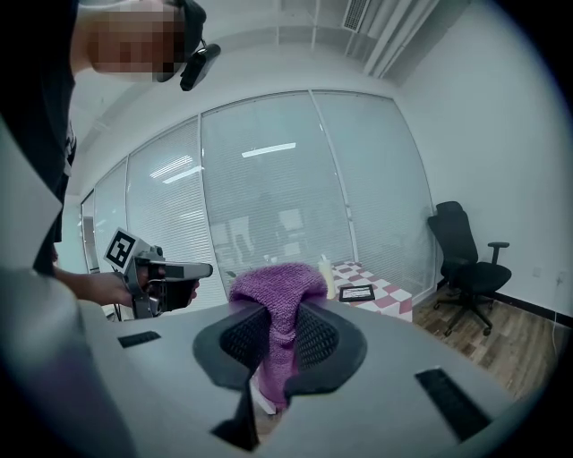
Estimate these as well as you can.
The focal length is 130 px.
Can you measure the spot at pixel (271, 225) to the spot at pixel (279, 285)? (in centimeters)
93.8 centimeters

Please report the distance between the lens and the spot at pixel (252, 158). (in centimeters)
100.8 centimeters

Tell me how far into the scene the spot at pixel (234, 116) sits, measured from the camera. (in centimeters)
100.4 centimeters

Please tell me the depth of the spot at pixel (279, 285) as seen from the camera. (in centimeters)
8.7 centimeters

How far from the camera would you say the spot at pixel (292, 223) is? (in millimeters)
1021 millimeters

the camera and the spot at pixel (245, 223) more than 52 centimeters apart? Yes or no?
yes

